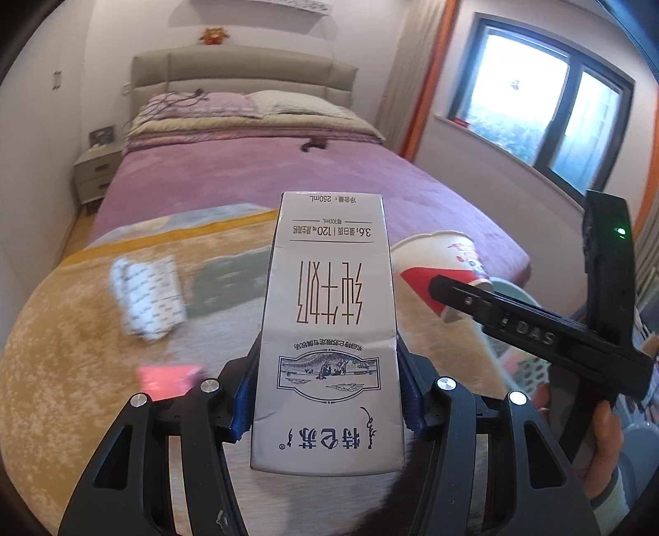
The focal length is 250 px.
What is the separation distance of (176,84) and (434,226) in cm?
184.6

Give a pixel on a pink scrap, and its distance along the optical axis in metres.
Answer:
(168, 377), 0.138 metres

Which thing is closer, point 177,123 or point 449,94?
point 177,123

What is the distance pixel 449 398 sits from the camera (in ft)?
0.213

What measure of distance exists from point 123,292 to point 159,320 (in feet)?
0.132

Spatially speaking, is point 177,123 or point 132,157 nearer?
point 132,157

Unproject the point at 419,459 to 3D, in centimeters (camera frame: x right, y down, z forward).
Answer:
(7.0, 14.7, 15.2)

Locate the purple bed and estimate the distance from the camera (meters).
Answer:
(246,180), 0.815 meters

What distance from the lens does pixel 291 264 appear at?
0.357ft

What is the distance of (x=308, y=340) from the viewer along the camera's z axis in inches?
3.64

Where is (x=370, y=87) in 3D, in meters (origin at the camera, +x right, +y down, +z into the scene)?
(0.397, -1.868, 2.020)

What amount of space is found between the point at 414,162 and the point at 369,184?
57.80 inches

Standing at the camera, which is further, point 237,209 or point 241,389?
point 237,209

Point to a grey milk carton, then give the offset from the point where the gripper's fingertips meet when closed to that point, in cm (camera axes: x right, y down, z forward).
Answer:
(330,309), offset (0.0, -2.1, -3.1)

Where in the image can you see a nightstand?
[92,172]

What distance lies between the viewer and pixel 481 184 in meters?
1.666

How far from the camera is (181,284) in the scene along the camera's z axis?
215 millimetres

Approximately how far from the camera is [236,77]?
4.363 ft

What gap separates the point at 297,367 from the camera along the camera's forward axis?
8.6 cm

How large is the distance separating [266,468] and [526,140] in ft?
7.334

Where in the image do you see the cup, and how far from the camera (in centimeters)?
(444, 264), 18.1 centimeters

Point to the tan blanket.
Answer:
(62, 351)

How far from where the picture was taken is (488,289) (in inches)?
6.37
